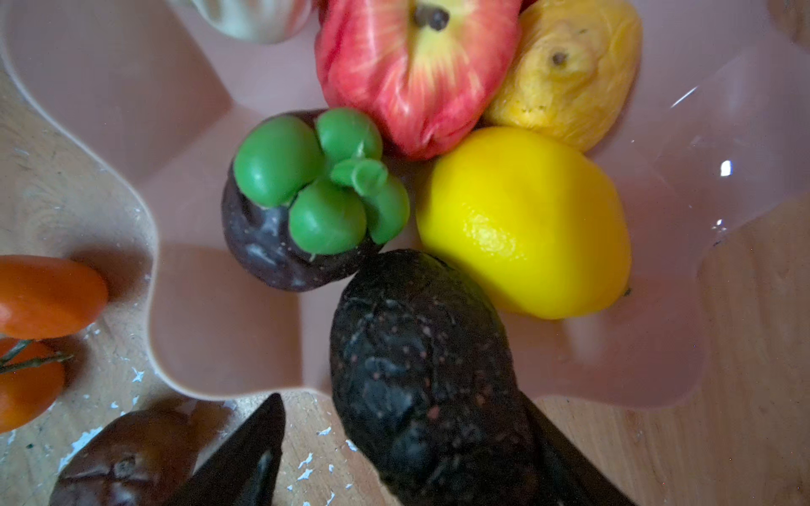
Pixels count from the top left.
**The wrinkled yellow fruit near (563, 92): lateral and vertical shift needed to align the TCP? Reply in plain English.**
Just 0.057 m to the right and 0.089 m up.

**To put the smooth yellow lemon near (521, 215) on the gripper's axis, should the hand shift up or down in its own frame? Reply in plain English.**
In gripper coordinates, the vertical direction toward the smooth yellow lemon near (521, 215) is up.

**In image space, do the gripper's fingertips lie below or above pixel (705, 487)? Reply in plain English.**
In the photo, the gripper's fingertips are above pixel (705, 487).

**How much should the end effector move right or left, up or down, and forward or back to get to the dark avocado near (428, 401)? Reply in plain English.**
It needs 0.007 m to the right, 0.032 m up and 0.022 m back.

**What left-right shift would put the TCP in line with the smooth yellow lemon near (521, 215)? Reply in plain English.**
Just about 0.039 m to the right.

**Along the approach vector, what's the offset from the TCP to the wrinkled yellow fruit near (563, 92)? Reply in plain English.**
About 0.048 m, forward only.

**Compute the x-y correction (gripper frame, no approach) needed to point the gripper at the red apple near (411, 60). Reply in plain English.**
To center the red apple near (411, 60) on the tool axis, the gripper moves 0.004 m to the right and 0.096 m up.

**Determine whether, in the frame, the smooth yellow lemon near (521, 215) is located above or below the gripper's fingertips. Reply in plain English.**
The smooth yellow lemon near (521, 215) appears above the gripper's fingertips in the frame.

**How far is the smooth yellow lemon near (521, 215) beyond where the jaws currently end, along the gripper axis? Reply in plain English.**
Something like 0.023 m.

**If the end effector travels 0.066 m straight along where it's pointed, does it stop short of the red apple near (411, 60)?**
No.

